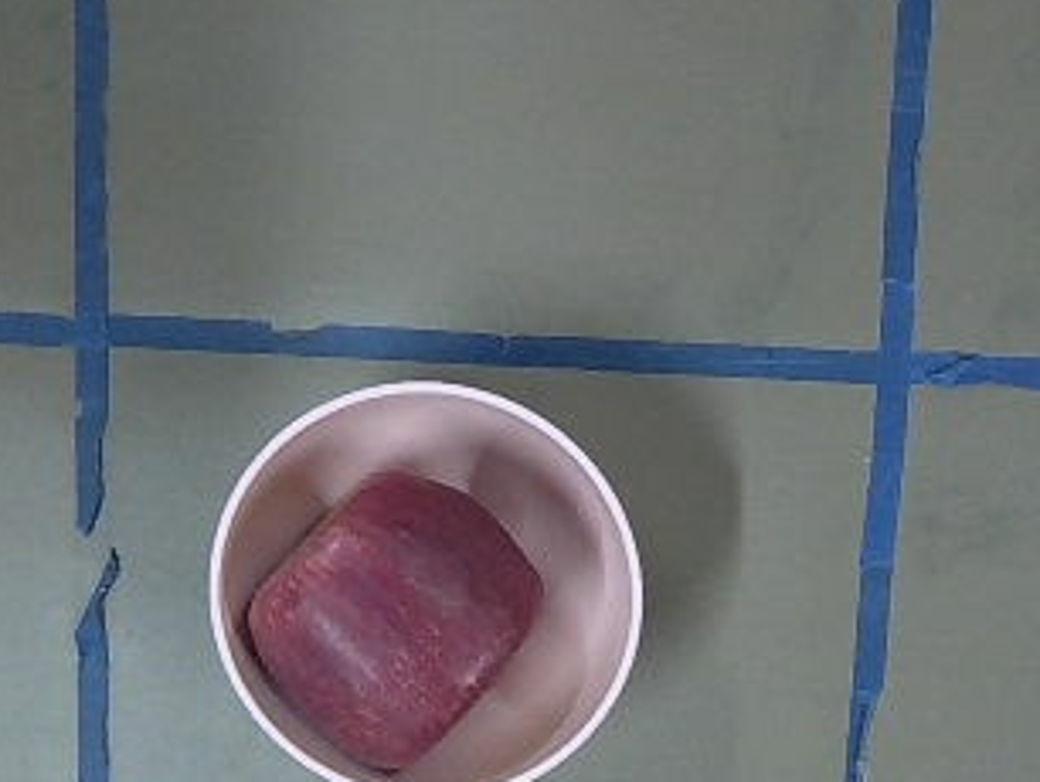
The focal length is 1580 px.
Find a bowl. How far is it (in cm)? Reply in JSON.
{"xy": [470, 440], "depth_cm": 47.9}
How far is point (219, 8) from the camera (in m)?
0.465
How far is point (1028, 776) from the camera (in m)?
0.501
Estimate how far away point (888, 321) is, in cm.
47.9
